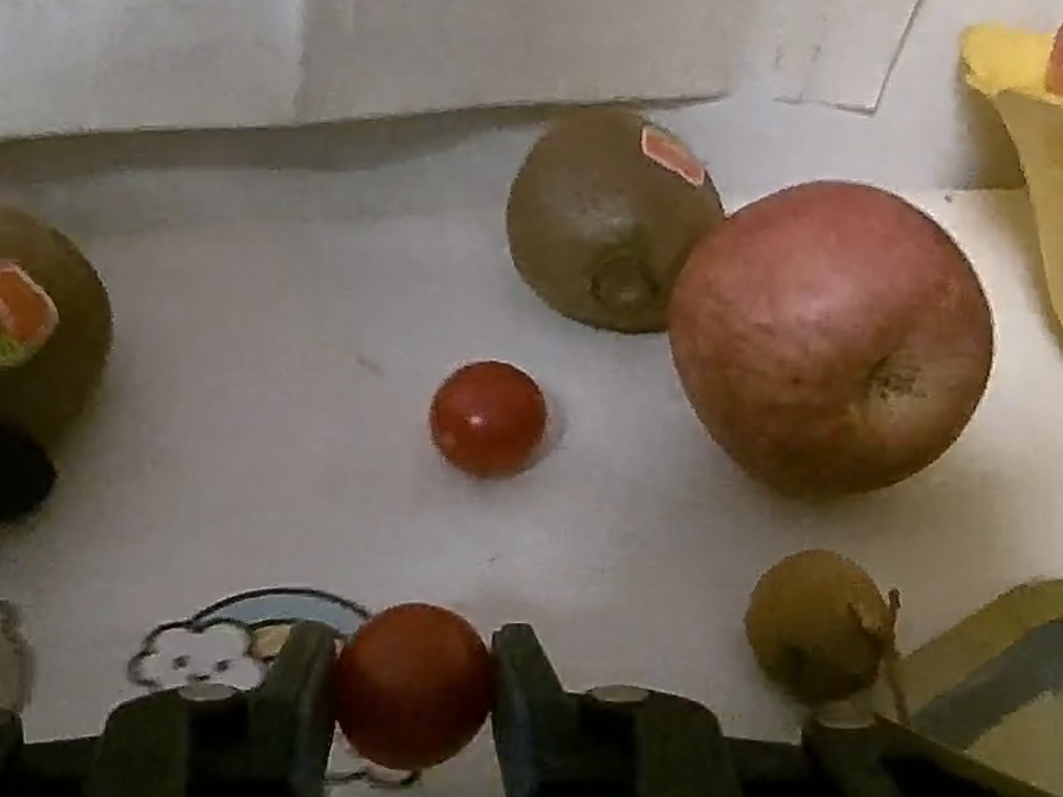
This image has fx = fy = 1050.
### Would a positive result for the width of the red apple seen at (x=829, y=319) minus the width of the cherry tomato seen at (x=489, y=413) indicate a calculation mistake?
No.

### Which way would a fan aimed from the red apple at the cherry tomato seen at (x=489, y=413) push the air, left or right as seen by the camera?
Left.

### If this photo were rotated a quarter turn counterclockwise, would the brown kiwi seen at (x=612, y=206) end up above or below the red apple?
Below.

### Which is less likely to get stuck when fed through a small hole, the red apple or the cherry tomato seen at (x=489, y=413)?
The cherry tomato.

